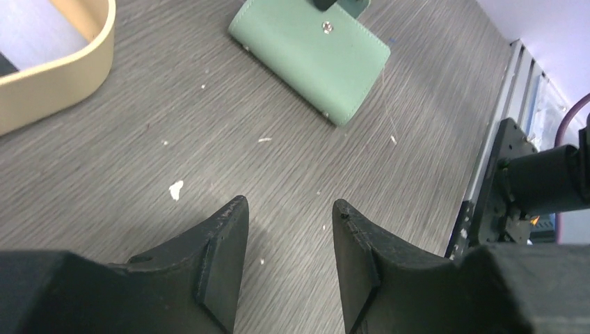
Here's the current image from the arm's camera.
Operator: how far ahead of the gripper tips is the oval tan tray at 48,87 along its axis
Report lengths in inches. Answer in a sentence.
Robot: Looking down the gripper's axis, the fingertips are behind the oval tan tray at 48,87 by 0.7 in.
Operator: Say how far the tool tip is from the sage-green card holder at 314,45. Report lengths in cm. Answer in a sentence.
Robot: Measured from the fingertips, the sage-green card holder at 314,45 is 12.1 cm away.
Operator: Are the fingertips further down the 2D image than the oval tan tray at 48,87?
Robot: Yes.
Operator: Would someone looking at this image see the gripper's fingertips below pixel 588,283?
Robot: No.
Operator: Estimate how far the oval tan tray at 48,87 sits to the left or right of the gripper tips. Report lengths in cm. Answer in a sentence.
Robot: The left/right displacement of the oval tan tray at 48,87 relative to the tool tip is 9.5 cm to the left.
